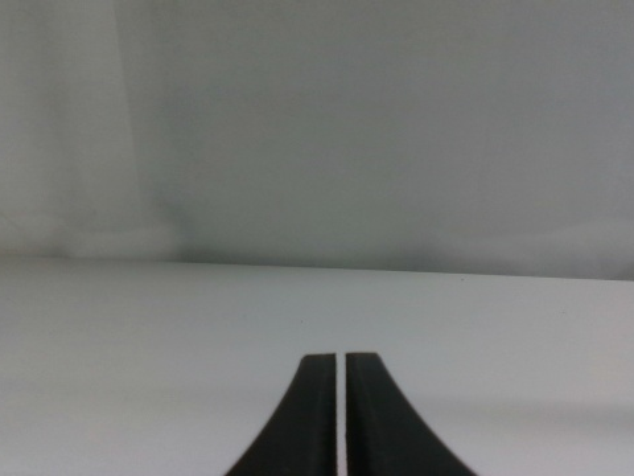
Relative to the camera, point (x=573, y=344) sits at a depth of 46.7 cm.
The depth of point (x=238, y=413) is 40.9 cm.
Point (x=502, y=254) and point (x=457, y=451) are 27.2 cm apart.
In camera coordinates, point (x=457, y=451) has a depth of 36.8 cm.
The distance between the lens and point (x=311, y=246) is 61.6 cm.
The z-distance from the camera to point (x=571, y=140) is 53.6 cm.
